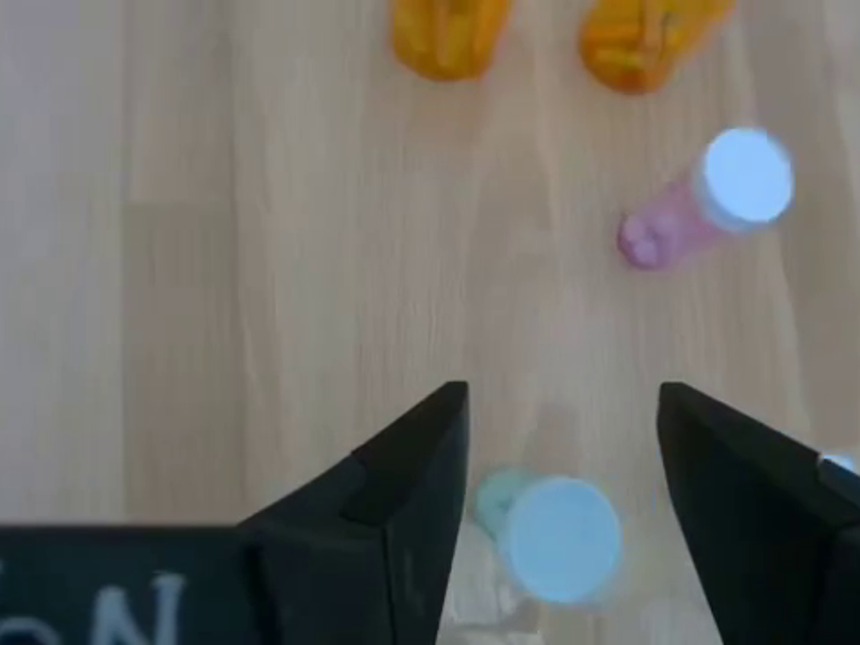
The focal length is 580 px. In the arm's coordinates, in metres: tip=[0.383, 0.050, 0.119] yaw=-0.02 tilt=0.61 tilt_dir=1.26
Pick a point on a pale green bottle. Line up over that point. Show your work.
Pale green bottle: pixel (545, 534)
Spot straight below the gripper: (490, 431)
Offset right in the image ≈ 0.000 m
Offset up in the image ≈ -0.023 m
Image right, in the arm's axes = (cos(yaw), sin(yaw)) = (cos(-0.02), sin(-0.02)) = (1.000, -0.020)
Image up, in the arm's axes = (-sin(yaw), cos(yaw)) = (0.020, 1.000)
Move = offset right × image right + offset up × image up = 0.000 × (1.000, -0.020) + (-0.023) × (0.020, 1.000) = (0.000, -0.023) m
New position = tip + move = (0.383, 0.050) + (0.000, -0.023) = (0.383, 0.027) m
Length of the move = √(0.000² + (-0.023)²) = 0.023 m
Lined up before moving (within 0.02 m)? 0.023 ≥ 0.02, so no
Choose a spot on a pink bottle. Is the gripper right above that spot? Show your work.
Pink bottle: pixel (706, 203)
Spot straight below the gripper: (490, 431)
Offset right in the image ≈ 0.048 m
Offset up in the image ≈ 0.058 m
Image right, in the arm's axes = (cos(yaw), sin(yaw)) = (cos(-0.02), sin(-0.02)) = (1.000, -0.020)
Image up, in the arm's axes = (-sin(yaw), cos(yaw)) = (0.020, 1.000)
Move = offset right × image right + offset up × image up = 0.048 × (1.000, -0.020) + 0.058 × (0.020, 1.000) = (0.049, 0.057) m
New position = tip + move = (0.383, 0.050) + (0.049, 0.057) = (0.432, 0.107) m
Length of the move = √(0.049² + 0.057²) = 0.075 m
Lined up (within 0.02 m)? 0.075 ≥ 0.02, so no
